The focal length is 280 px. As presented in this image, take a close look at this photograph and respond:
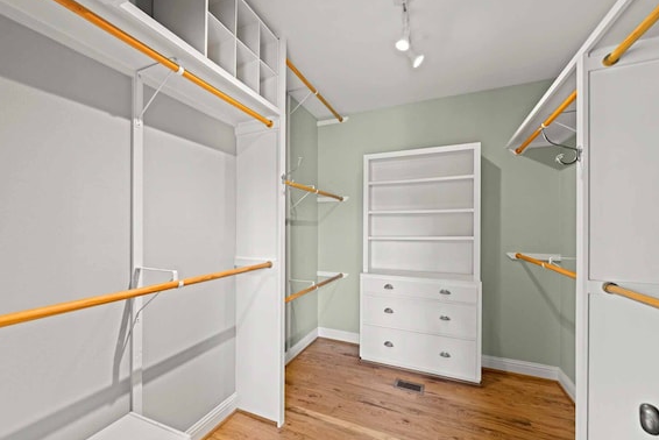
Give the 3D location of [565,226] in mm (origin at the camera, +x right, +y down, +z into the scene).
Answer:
(1856, 53, 2255)

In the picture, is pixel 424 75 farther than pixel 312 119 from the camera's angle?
No

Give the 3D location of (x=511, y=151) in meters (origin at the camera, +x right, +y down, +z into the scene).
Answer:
(1.57, -0.58, 2.47)

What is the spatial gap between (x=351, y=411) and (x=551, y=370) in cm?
174

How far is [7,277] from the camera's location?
2.90 ft

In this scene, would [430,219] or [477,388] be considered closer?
[477,388]

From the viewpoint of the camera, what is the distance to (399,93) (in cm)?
266

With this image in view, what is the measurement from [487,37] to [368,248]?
6.08 ft

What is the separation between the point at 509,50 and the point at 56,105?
8.50 feet

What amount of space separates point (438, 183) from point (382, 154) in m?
0.61

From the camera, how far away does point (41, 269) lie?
0.97 metres

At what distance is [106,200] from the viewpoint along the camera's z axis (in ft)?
3.86

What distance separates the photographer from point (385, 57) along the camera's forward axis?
2083 millimetres

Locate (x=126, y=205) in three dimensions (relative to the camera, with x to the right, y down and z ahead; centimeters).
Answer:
(-91, -6, 125)

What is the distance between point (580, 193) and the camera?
3.67 ft

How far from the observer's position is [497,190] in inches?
101

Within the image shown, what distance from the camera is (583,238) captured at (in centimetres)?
110

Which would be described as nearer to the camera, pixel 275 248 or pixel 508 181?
pixel 275 248

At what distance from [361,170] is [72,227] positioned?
95.1 inches

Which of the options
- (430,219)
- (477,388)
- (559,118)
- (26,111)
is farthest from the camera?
(430,219)

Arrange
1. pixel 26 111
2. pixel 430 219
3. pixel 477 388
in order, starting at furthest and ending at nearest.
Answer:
pixel 430 219, pixel 477 388, pixel 26 111

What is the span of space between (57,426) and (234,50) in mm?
1712

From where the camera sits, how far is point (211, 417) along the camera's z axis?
169cm
